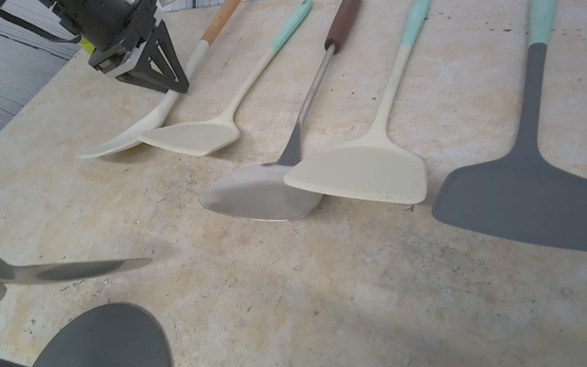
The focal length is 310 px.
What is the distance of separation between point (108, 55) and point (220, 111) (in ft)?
0.442

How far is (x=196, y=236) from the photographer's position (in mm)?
270

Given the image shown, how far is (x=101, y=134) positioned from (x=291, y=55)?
0.271m

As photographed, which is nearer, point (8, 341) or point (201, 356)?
point (201, 356)

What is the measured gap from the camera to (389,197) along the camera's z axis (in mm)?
204

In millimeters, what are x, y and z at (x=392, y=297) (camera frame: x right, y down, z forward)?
(62, 70, 212)

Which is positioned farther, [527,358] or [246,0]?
[246,0]

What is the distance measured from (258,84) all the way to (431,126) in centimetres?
19.2

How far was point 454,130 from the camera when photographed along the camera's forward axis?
0.282 meters

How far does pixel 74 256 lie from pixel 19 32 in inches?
20.54

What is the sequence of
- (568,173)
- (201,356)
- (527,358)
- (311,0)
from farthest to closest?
(311,0)
(568,173)
(201,356)
(527,358)

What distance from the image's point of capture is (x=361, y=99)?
327 mm

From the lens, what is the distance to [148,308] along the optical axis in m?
0.237

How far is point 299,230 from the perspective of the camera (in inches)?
9.99

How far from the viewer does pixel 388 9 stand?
40.5 centimetres

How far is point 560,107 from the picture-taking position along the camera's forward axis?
27.5 cm

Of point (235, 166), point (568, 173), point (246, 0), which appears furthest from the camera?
point (246, 0)

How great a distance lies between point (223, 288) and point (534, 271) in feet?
0.653

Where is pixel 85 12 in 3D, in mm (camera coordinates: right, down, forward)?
(-212, -162, 303)

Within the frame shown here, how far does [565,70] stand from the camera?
0.295 metres

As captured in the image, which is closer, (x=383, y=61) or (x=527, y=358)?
(x=527, y=358)

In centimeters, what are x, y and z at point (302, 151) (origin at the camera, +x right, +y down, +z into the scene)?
(0.6, -2.6, 30.3)

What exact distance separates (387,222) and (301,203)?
63mm
